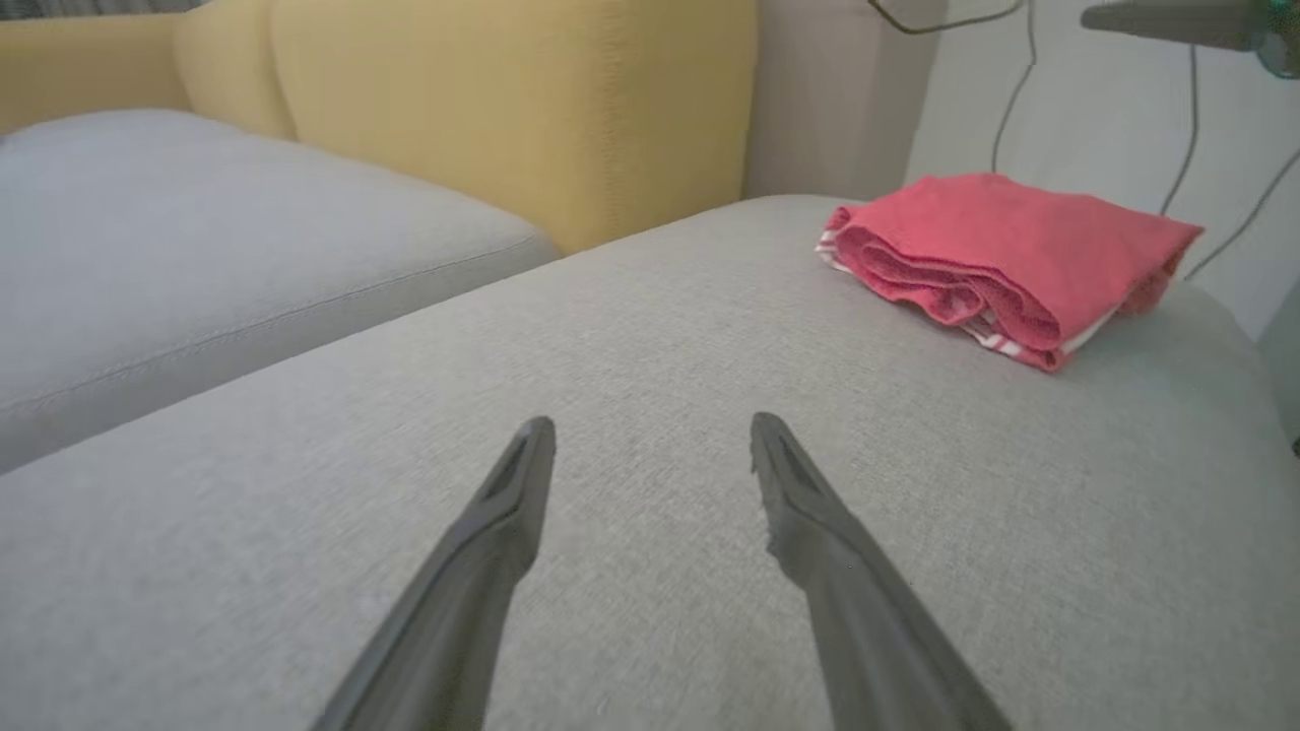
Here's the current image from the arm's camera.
(1) how long is the thing, the garment at pixel (1018, 260)
Round it.
Solution: 0.21 m
